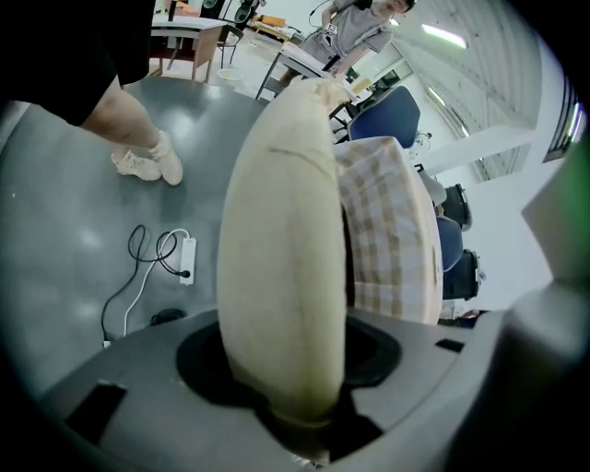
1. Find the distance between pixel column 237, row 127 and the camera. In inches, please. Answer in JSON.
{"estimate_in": 29.6}
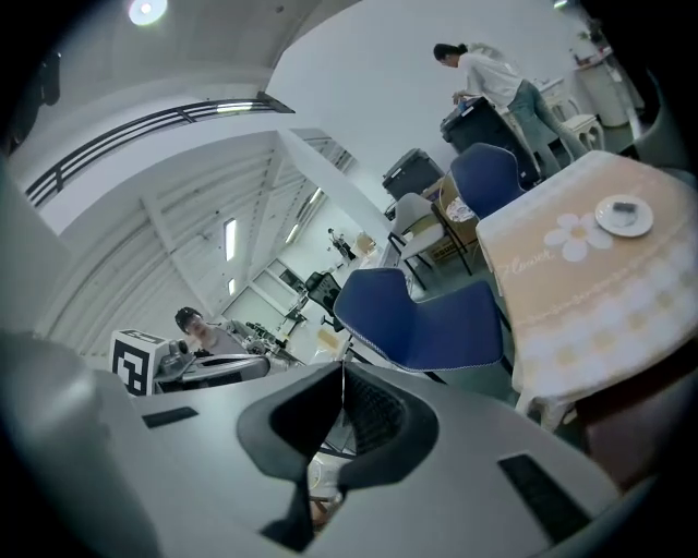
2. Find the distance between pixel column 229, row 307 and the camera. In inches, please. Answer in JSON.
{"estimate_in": 161.9}
